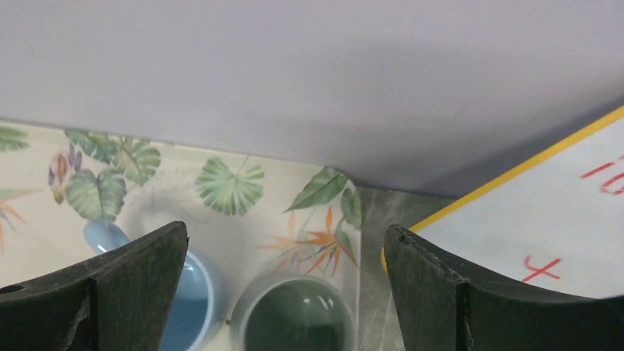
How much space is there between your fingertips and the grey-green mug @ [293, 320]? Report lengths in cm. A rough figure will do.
Approximately 22 cm
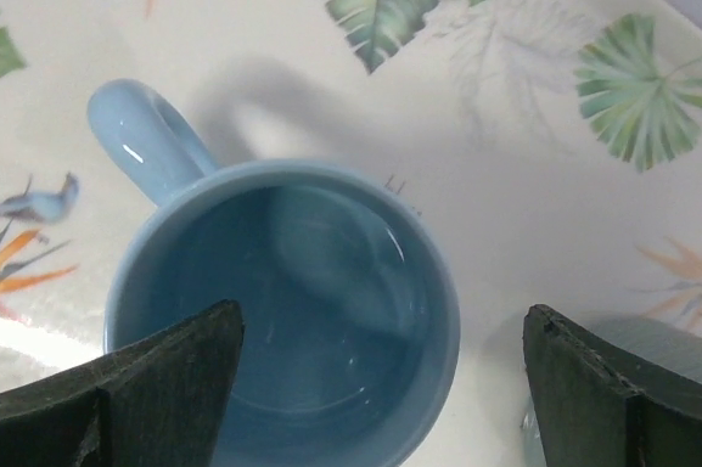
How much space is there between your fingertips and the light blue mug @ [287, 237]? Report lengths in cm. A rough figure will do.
Approximately 7 cm
